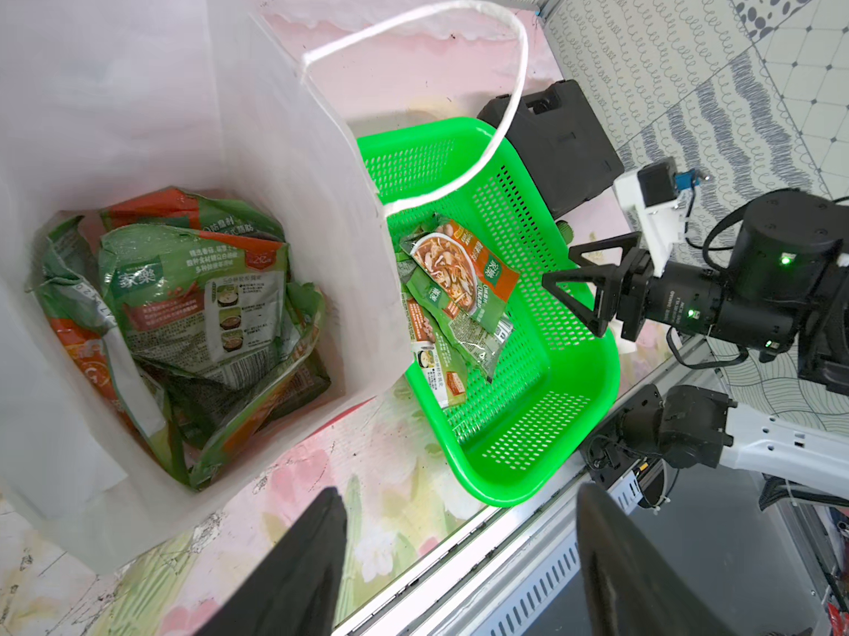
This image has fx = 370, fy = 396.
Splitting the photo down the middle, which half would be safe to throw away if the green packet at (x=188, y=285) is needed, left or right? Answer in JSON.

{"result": "right"}

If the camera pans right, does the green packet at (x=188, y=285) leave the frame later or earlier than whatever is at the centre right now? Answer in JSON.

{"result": "earlier"}

